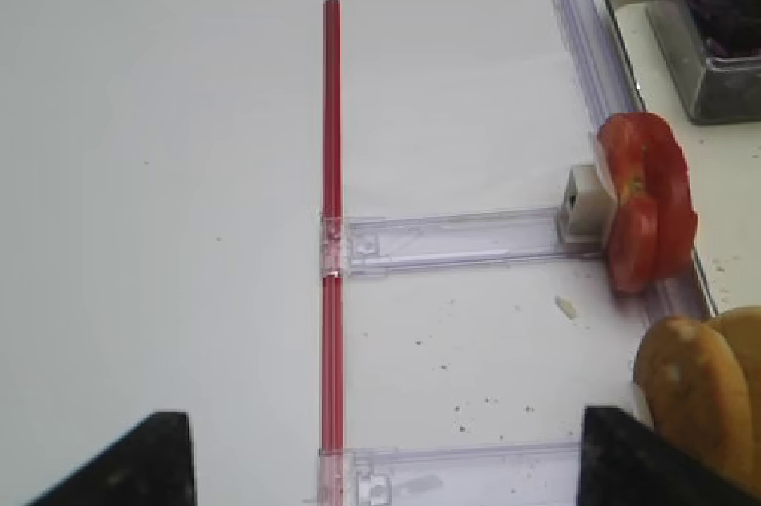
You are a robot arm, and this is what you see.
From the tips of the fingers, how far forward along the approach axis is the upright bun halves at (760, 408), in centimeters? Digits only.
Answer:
13.3
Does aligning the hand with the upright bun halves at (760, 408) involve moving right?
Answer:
Yes.
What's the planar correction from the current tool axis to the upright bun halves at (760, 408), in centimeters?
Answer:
right 14.0, down 6.9
